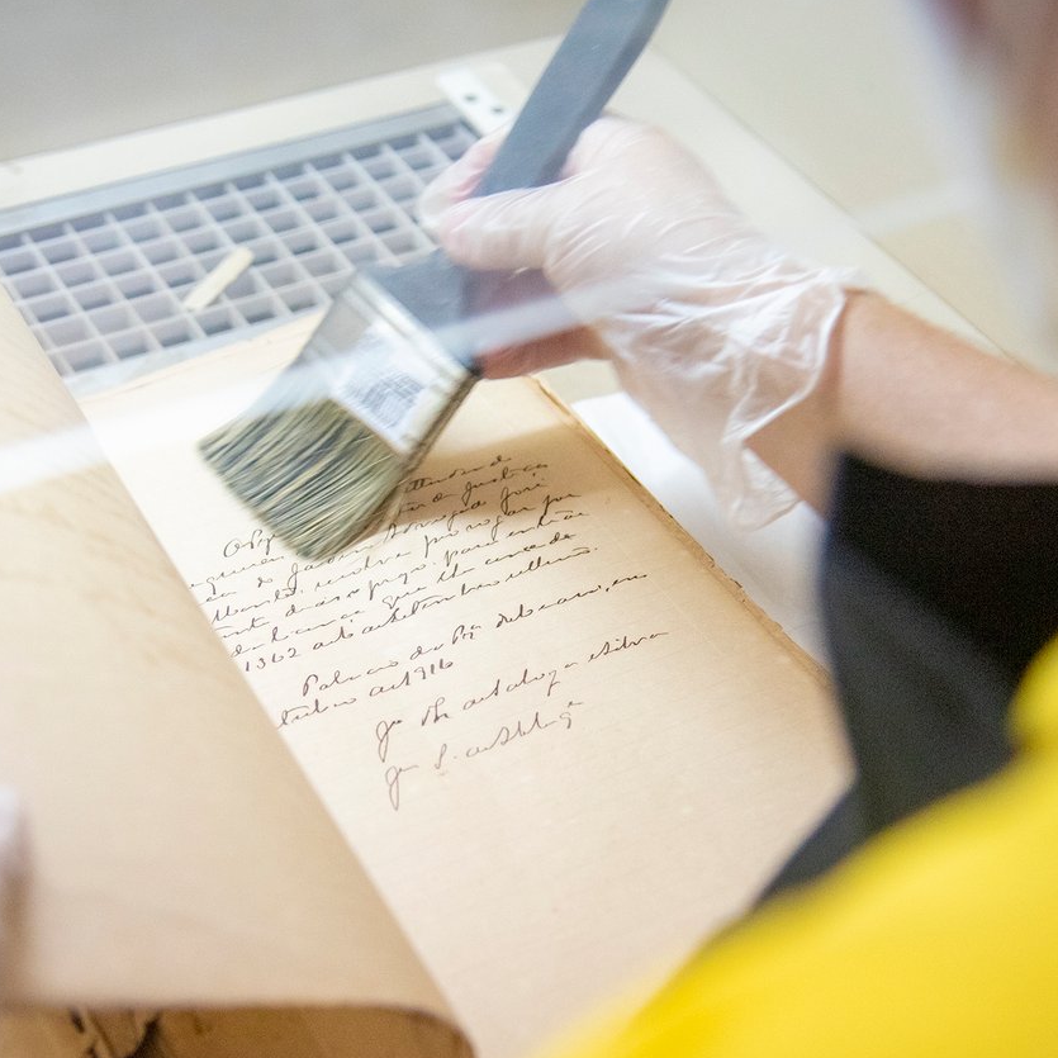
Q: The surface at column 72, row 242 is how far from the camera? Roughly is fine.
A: The camera is 61 cm from the surface at column 72, row 242.
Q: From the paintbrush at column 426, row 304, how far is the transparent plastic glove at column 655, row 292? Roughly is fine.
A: Straight line: 8 cm.
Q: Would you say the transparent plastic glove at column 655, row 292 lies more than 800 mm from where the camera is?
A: Nope.
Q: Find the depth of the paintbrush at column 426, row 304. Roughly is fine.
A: Estimated at 54 cm.
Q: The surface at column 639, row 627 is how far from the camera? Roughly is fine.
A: Roughly 52 cm from the viewpoint.
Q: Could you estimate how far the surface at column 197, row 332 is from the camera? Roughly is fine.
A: Roughly 60 cm.
